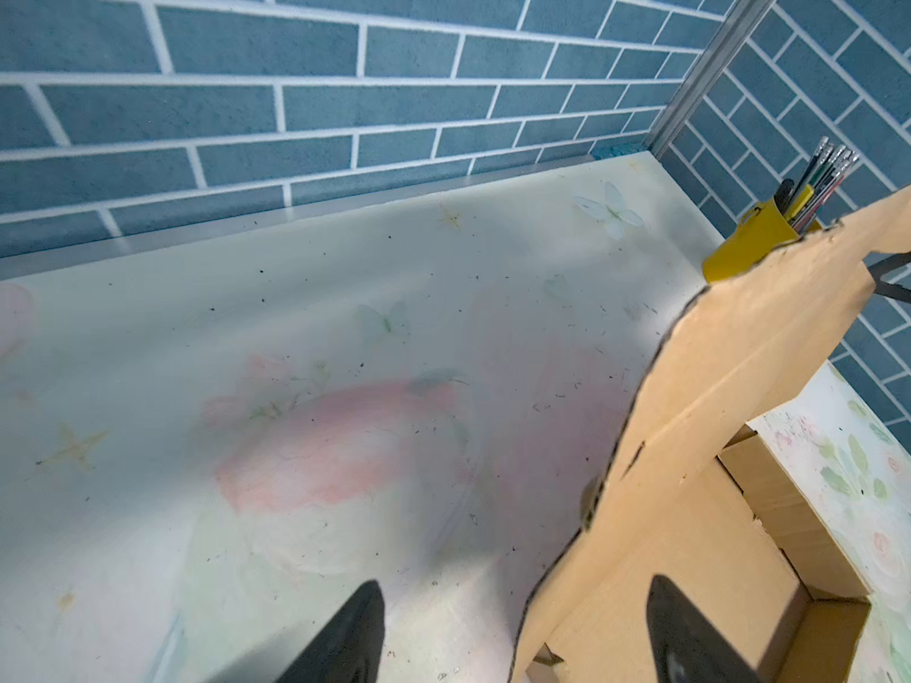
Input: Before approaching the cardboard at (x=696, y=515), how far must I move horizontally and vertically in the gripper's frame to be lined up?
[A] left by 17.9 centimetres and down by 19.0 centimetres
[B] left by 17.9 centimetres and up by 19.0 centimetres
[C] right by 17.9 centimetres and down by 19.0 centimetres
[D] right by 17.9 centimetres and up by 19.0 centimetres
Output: [C] right by 17.9 centimetres and down by 19.0 centimetres
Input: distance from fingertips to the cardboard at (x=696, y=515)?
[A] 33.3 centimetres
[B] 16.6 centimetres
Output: [A] 33.3 centimetres
